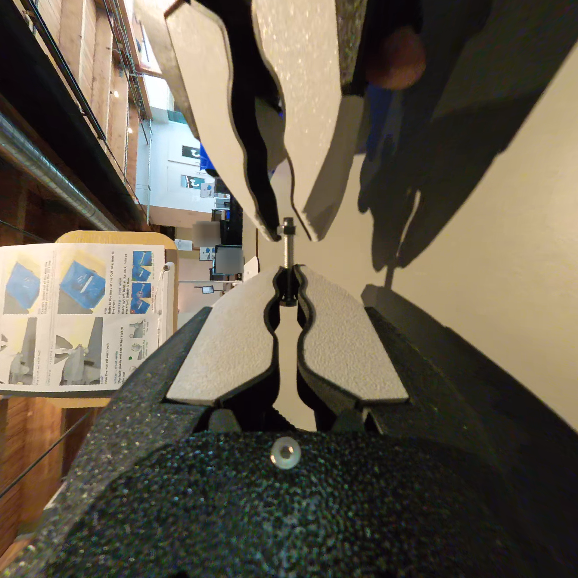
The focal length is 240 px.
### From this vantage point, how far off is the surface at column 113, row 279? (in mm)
Somewhere near 476 mm.

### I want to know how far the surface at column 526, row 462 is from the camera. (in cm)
It's roughly 7.8 cm from the lens.

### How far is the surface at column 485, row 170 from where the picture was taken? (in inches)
That's 3.6 in.

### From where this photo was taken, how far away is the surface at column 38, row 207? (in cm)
About 334.3 cm from the camera.

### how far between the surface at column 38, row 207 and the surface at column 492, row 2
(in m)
Estimated: 4.902 m.

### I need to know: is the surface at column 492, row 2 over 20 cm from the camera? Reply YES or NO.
NO

